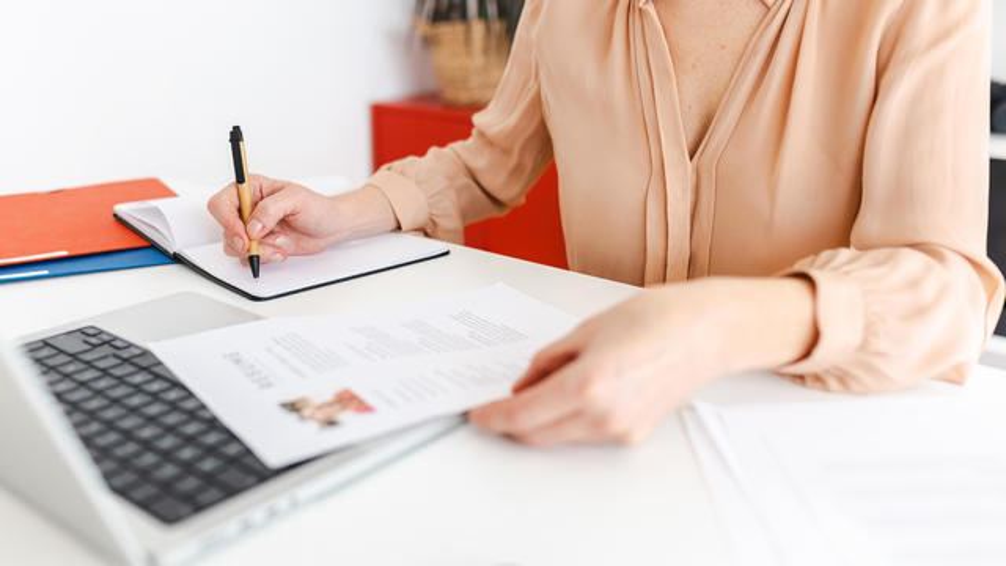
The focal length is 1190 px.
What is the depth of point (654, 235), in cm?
110.5
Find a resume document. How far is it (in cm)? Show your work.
Pixel: (362, 370)
Edges: (198, 395), (572, 326)
Size in the image = √((572 − 198)² + (395 − 326)²) = 380 px
Real size ≈ 25.7 cm
Distance = focal length × real size ÷ size in the image = 1190 × 25.7 ÷ 380 = 80.5 cm
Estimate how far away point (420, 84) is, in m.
2.472
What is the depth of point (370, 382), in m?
0.779
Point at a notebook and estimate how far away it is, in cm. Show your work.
Pixel: (275, 279)
Edges: (115, 216), (445, 253)
Size in the image = √((445 − 115)² + (253 − 216)²) = 332 px
Real size ≈ 30.4 cm
Distance = focal length × real size ÷ size in the image = 1190 × 30.4 ÷ 332 = 109.0 cm
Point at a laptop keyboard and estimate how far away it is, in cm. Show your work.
Pixel: (145, 425)
Edges: (38, 340), (227, 497)
Size in the image = √((227 − 38)² + (497 − 340)²) = 246 px
Real size ≈ 14.9 cm
Distance = focal length × real size ÷ size in the image = 1190 × 14.9 ÷ 246 = 72.1 cm
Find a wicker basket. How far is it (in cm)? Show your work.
Pixel: (467, 58)
Edges: (455, 22), (481, 106)
Size in the image = √((481 − 455)² + (106 − 22)²) = 88 px
Real size ≈ 16.4 cm
Distance = focal length × real size ÷ size in the image = 1190 × 16.4 ÷ 88 = 221.8 cm
